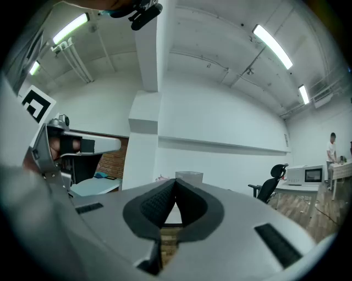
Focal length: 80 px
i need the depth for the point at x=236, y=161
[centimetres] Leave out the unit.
129.9
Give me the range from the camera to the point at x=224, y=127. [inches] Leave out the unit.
51.4
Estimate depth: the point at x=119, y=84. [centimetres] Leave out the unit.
129.6
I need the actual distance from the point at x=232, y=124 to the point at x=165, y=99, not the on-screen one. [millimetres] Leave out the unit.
1266
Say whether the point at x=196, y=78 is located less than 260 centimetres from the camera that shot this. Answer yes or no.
Yes.
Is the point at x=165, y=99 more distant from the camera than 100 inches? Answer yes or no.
No.
